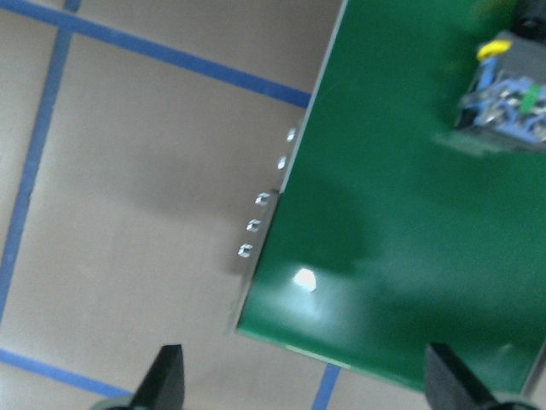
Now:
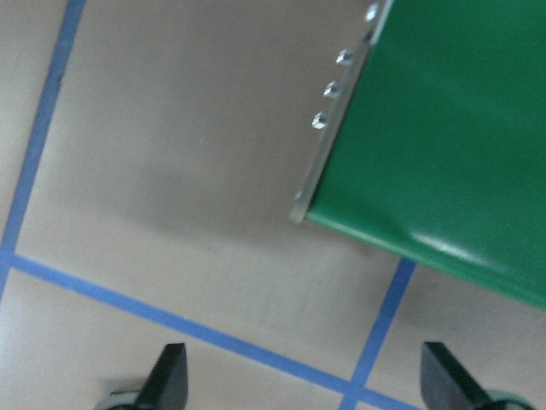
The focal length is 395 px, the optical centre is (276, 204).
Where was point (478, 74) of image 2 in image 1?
[367, 216]
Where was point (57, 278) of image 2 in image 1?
[34, 365]
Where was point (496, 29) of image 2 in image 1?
[380, 180]
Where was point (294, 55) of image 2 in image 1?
[234, 166]
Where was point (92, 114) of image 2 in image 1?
[59, 222]
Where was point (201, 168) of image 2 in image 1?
[158, 265]
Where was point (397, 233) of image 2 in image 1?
[312, 343]
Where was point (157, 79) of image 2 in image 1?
[115, 191]
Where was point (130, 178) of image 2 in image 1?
[95, 275]
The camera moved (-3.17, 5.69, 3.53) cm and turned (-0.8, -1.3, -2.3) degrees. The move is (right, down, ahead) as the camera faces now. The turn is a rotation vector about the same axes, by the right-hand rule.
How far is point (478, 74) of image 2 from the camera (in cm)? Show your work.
Match in image 1: (367, 216)
Lens distortion: small
With the camera's turn undone = (367, 216) rotated by (0.8, 1.3, 2.3) degrees = (376, 214)
Parallax in y = 214 - 74 = 140 px
Pixels from centre = 214 - 204 = 10 px
Depth = (focal length · move down - pixels from centre · move ahead) / parallax = (395 · 5.69 - 10 · 3.53) / 140 = (2247.55 - 35.3) / 140 = 2212.25 / 140 = 15.8 cm
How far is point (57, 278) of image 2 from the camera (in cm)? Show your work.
Match in image 1: (34, 365)
Lens distortion: small
With the camera's turn undone = (34, 365) rotated by (0.8, 1.3, 2.3) degrees = (41, 347)
Parallax in y = 347 - 278 = 69 px
Pixels from centre = 347 - 204 = 143 px
Depth = (focal length · move down - pixels from centre · move ahead) / parallax = (395 · 5.69 - 143 · 3.53) / 69 = (2247.55 - 504.79) / 69 = 1742.76 / 69 = 25.3 cm
